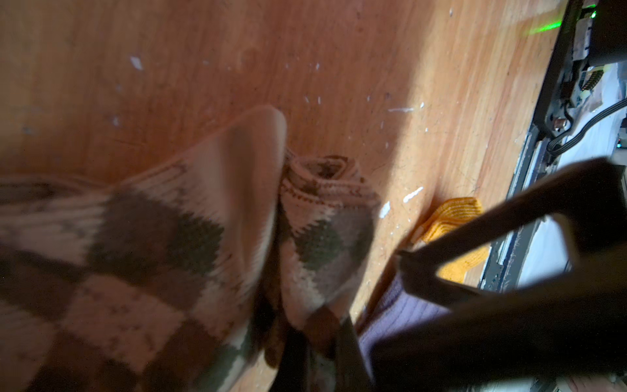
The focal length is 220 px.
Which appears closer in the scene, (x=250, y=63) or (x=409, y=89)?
(x=250, y=63)

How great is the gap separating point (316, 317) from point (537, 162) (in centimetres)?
31.4

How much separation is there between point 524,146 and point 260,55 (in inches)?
10.64

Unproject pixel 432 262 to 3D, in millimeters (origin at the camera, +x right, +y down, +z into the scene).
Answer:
(48, 29, 91)

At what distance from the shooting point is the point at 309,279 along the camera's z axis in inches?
2.51

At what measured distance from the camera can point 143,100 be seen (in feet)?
0.22

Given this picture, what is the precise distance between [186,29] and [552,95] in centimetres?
31.7

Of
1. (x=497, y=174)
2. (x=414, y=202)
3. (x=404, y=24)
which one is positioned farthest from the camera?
(x=497, y=174)

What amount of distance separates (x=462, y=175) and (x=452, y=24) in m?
0.10

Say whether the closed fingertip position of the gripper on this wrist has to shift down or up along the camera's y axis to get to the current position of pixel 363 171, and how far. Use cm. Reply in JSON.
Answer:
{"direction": "up", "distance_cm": 6.0}

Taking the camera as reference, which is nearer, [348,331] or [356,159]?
[348,331]

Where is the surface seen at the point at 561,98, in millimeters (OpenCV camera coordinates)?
(255, -89, 230)

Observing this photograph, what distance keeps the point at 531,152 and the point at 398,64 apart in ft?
0.73

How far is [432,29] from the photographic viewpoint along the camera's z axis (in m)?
0.12

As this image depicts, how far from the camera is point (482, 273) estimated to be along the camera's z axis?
9.33 inches

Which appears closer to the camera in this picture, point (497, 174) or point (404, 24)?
point (404, 24)

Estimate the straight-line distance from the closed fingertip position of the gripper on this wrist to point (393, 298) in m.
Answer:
0.06

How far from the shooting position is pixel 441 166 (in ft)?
0.50

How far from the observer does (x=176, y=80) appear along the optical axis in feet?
0.23

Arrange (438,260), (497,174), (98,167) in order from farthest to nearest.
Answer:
(497,174), (438,260), (98,167)

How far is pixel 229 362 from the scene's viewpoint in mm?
77

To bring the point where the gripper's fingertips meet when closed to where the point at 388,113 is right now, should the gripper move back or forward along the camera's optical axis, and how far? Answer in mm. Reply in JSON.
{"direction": "forward", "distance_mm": 24}

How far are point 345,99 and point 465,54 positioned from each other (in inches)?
3.99

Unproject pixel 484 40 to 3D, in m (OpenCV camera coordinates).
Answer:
(0.113, -0.095, 0.150)

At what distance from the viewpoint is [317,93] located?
0.311ft

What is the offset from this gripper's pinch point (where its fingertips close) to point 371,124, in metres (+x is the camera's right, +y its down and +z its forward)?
(0.028, -0.082, 0.019)

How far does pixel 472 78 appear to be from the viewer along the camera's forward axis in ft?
0.50
